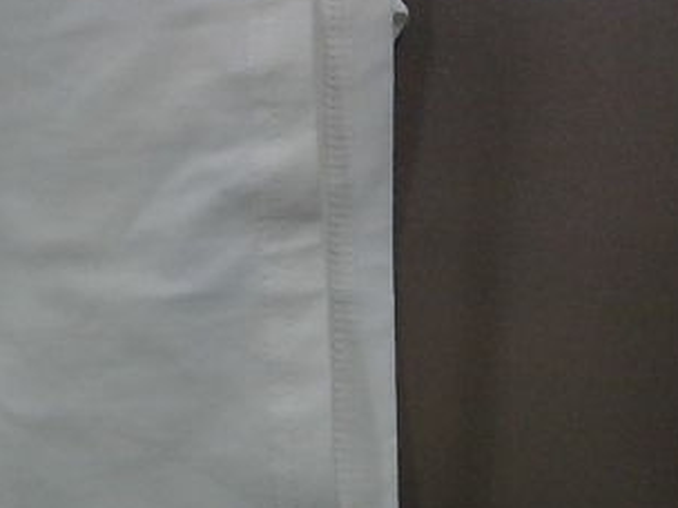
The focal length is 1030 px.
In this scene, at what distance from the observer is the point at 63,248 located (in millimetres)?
307

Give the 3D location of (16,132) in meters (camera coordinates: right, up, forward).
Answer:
(-0.098, 0.037, 0.307)

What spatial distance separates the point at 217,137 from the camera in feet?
1.001

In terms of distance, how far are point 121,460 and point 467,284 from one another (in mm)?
116

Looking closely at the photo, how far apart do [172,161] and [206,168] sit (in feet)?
0.034

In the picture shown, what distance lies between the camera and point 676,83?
30.7cm

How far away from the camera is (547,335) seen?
307mm

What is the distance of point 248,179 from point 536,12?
97mm

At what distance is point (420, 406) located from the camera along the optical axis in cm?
30.7

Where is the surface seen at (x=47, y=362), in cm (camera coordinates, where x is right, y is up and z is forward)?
(-8.8, -3.3, 30.7)

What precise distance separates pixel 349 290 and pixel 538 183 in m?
0.063

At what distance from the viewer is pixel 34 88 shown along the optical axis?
0.307 m

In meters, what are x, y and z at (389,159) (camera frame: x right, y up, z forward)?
(0.015, 0.028, 0.307)

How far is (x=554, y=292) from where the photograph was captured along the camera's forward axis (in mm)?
307

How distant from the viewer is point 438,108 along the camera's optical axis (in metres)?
0.308

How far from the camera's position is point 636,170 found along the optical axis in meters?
0.307

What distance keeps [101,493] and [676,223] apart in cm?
18.7

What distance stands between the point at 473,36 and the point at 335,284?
0.274 ft
